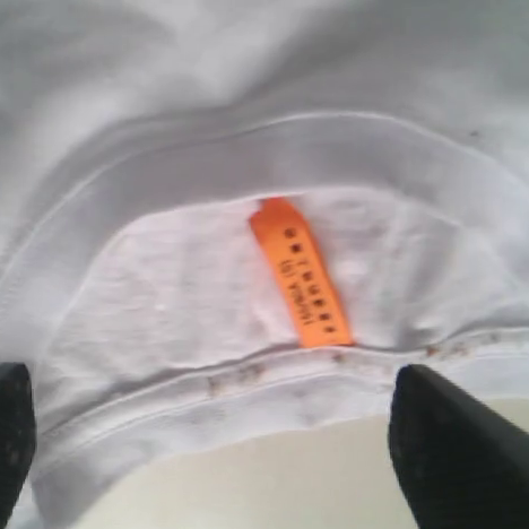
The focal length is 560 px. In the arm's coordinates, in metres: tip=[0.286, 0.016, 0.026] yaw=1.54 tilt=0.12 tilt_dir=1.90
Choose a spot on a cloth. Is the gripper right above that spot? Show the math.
Cloth: at (66, 161)
Spot straight below the gripper: (199, 328)
Offset right in the picture ~ -0.033 m
Offset up in the picture ~ 0.046 m
Picture right, in the arm's axes = (cos(yaw), sin(yaw)) = (cos(1.54), sin(1.54)) = (0.031, 1.000)
Picture up, in the arm's axes = (-sin(yaw), cos(yaw)) = (-1.000, 0.031)
Move = offset right * picture right + offset up * picture up = -0.033 * (0.031, 1.000) + 0.046 * (-1.000, 0.031) = (-0.047, -0.032) m
New position = tip + move = (0.286, 0.016) + (-0.047, -0.032) = (0.239, -0.016) m
Distance to move = sqrt((-0.047)**2 + (-0.032)**2) = 0.057 m
Lined up (within 0.02 m)? 0.057 >= 0.02, so no
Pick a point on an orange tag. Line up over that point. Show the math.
Orange tag: at (284, 234)
Spot straight below the gripper: (199, 328)
Offset right in the picture ~ 0.020 m
Offset up in the picture ~ 0.030 m
Picture right, in the arm's axes = (cos(yaw), sin(yaw)) = (cos(1.54), sin(1.54)) = (0.031, 1.000)
Picture up, in the arm's axes = (-sin(yaw), cos(yaw)) = (-1.000, 0.031)
Move = offset right * picture right + offset up * picture up = 0.020 * (0.031, 1.000) + 0.030 * (-1.000, 0.031) = (-0.029, 0.021) m
New position = tip + move = (0.286, 0.016) + (-0.029, 0.021) = (0.257, 0.037) m
Distance to move = sqrt((-0.029)**2 + 0.021**2) = 0.036 m
Already lined up (within 0.02 m)? 0.036 >= 0.02, so no
